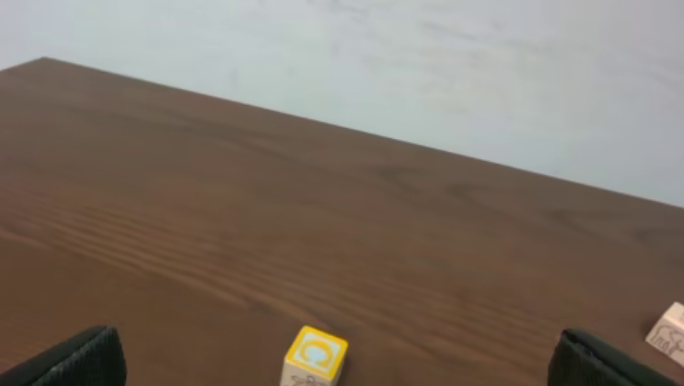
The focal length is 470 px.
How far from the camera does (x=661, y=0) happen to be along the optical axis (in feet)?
1.688

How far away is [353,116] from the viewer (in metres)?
0.649

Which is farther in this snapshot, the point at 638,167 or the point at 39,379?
the point at 638,167

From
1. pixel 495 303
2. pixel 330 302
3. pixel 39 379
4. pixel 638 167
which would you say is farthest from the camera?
pixel 638 167

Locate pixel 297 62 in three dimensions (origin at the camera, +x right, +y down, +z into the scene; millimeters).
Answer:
(-61, -177, 628)

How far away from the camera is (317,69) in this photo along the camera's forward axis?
2.060ft

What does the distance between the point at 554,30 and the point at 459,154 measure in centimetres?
18.3

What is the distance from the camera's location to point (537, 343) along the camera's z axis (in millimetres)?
347

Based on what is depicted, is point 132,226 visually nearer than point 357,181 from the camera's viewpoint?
Yes

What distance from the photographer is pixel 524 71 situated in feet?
1.893

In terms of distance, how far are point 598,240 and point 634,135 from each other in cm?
18.3

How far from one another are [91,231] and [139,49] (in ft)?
1.291

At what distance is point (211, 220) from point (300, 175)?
12.4 centimetres

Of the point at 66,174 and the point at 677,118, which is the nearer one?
the point at 66,174

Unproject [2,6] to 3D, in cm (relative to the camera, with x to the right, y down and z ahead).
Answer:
(-50.9, -27.9, 67.7)

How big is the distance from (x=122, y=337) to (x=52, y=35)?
0.591 m

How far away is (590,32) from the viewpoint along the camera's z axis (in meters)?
0.543

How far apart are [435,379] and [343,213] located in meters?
0.188

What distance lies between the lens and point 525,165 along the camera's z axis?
0.633 m

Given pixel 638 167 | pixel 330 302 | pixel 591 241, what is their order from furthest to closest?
1. pixel 638 167
2. pixel 591 241
3. pixel 330 302

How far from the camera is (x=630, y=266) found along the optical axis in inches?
18.06

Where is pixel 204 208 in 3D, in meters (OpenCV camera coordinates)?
(-0.125, 0.014, 0.420)

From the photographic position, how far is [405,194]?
502 mm
